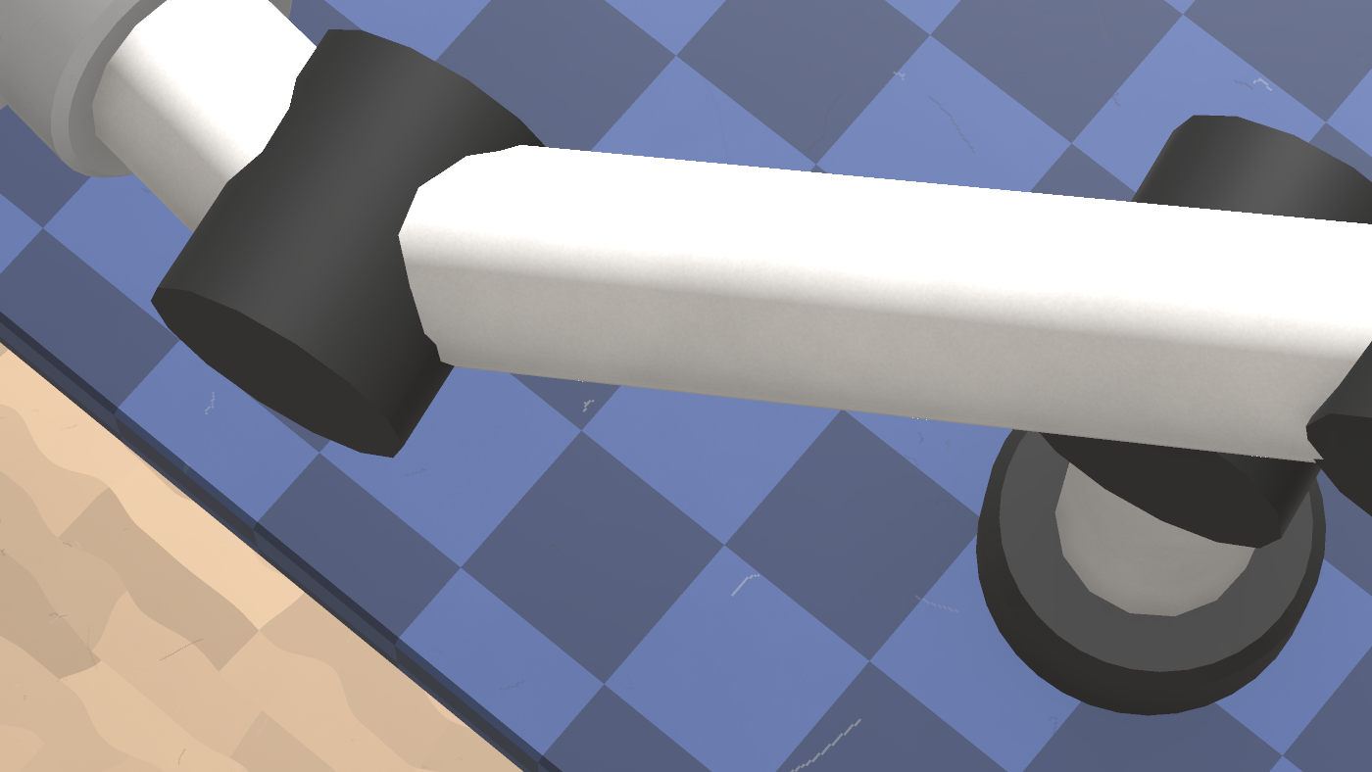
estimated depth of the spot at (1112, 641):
125 centimetres
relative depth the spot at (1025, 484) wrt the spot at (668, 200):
19 centimetres
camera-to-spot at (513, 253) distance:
108 centimetres
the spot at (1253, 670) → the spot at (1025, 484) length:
8 centimetres
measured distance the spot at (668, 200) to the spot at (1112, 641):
23 centimetres
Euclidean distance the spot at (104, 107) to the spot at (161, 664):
104 centimetres
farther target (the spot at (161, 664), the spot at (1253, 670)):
the spot at (161, 664)
